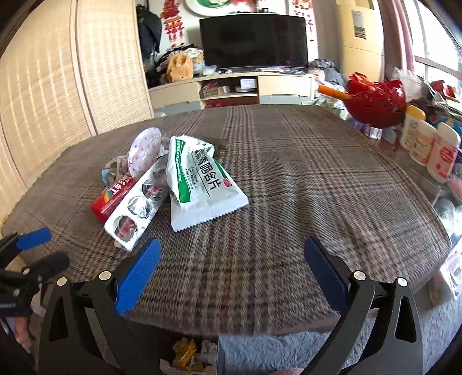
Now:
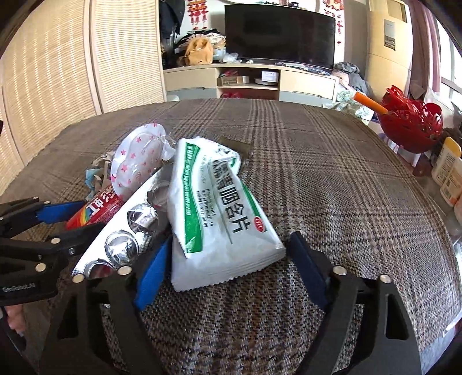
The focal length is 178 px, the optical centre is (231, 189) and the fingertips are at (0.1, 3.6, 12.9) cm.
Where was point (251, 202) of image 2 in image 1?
[220, 170]
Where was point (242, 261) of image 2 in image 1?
[217, 205]
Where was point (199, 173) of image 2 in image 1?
[186, 158]
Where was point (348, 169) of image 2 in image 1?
[306, 146]
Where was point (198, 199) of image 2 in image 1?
[186, 173]
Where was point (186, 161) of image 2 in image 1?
[176, 150]
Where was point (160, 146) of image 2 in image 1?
[159, 145]
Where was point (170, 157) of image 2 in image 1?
[164, 153]
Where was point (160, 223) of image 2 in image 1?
[164, 192]
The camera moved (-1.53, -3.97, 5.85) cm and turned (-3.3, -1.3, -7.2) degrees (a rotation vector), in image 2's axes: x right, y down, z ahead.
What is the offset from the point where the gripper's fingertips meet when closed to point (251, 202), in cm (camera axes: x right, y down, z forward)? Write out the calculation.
Match in image 1: (220, 170)
Lens distortion: small
Corrected for the turn = (220, 170) rotated by (3.3, 1.3, 7.2) degrees = (227, 159)
Disparity in y = 159 − 202 = -43 px
Pixels from centre = 159 − 189 = -30 px
Depth = (focal length × move down − pixels from centre × move ahead) ÷ disparity = (178 × (-3.97) − (-30) × 5.85) ÷ (-43) = (-706.66 − (-175.5)) ÷ (-43) = -531.16 ÷ (-43) = 12.4 cm
Right of the camera = (x − centre x) × depth ÷ focal length = (251 − 231) × 12.4 ÷ 178 = 1.4 cm
Down from the camera = (y − centre y) × depth ÷ focal length = (202 − 189) × 12.4 ÷ 178 = 0.9 cm
Offset = (right, down, depth) − fingertips = (1.4, 0.9, 12.4) − (0.1, 3.6, 12.9) = (1.3, -2.7, -0.5) cm
If I closed now, would that point be between the fingertips? no
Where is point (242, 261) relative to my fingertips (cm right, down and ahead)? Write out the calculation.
Match in image 1: (217, 205)
Lens distortion: small
Corrected for the turn = (217, 205) rotated by (3.3, 1.3, 7.2) degrees = (220, 193)
Disparity in y = 193 − 261 = -68 px
Pixels from centre = 193 − 189 = 4 px
Depth = (focal length × move down − pixels from centre × move ahead) ÷ disparity = (178 × (-3.97) − 4 × 5.85) ÷ (-68) = (-706.66 − 23.4) ÷ (-68) = -730.06 ÷ (-68) = 10.7 cm
Right of the camera ≈ 0.8 cm
Down from the camera ≈ 4.6 cm
Offset = (right, down, depth) − fingertips = (0.8, 4.6, 10.7) − (0.1, 3.6, 12.9) = (0.7, 1.0, -2.2) cm
If I closed now, would that point be between the fingertips? yes
